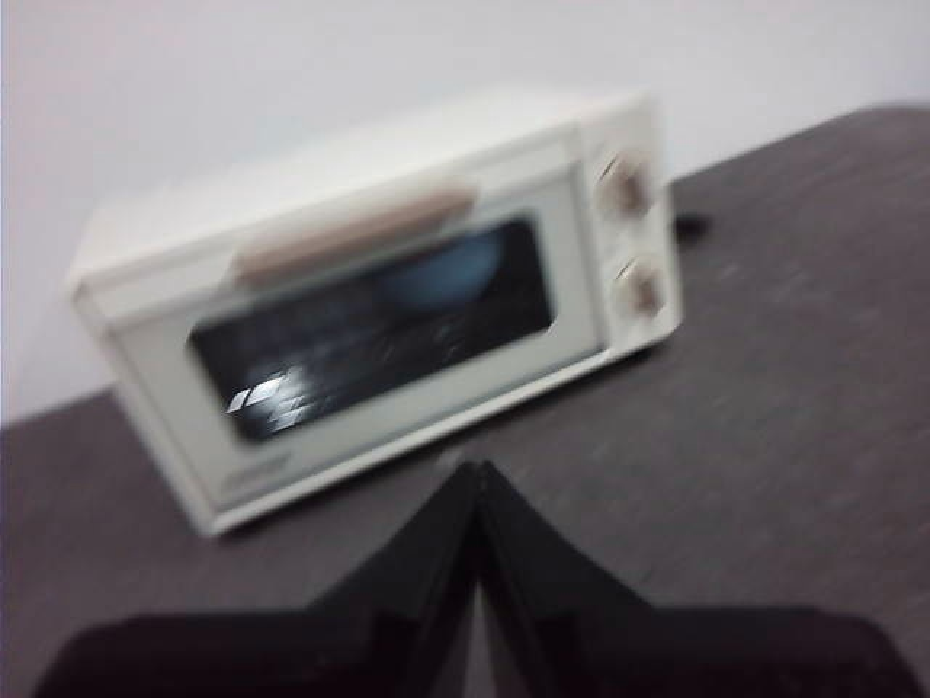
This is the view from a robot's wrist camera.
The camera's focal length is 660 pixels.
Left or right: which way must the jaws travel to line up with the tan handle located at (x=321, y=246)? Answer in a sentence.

Relative to the end effector, the tan handle located at (x=321, y=246) falls on the left.

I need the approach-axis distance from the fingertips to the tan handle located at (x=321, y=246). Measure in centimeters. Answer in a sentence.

Ignoring sideways offset, the tan handle located at (x=321, y=246) is ahead of the fingertips along the gripper's axis by 23.9 cm.

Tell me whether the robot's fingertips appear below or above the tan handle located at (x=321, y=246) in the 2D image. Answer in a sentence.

The robot's fingertips appear below the tan handle located at (x=321, y=246) in the 2D image.

